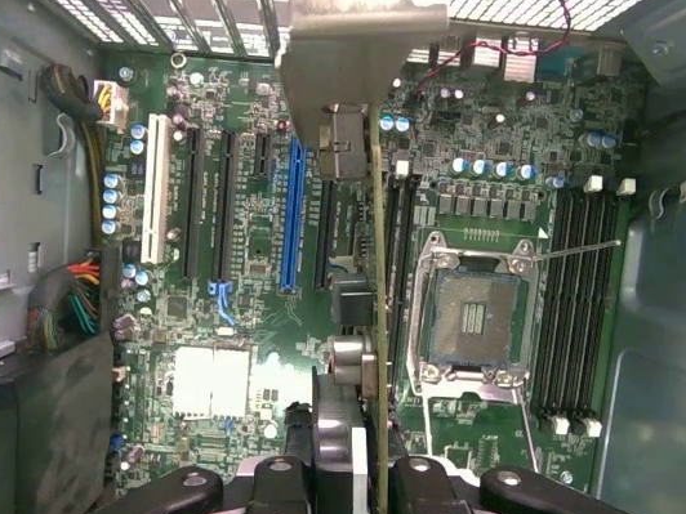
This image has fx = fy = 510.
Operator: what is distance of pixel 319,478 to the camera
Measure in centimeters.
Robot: Looks like 11.1 cm.
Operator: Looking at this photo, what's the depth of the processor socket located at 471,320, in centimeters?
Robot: 31.8 cm from the camera.
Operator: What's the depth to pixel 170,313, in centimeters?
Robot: 30.5 cm, roughly.
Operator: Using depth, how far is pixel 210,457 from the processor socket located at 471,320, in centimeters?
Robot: Approximately 18.6 cm.
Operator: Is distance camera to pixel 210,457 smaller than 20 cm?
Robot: No
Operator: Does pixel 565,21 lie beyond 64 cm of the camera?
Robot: No
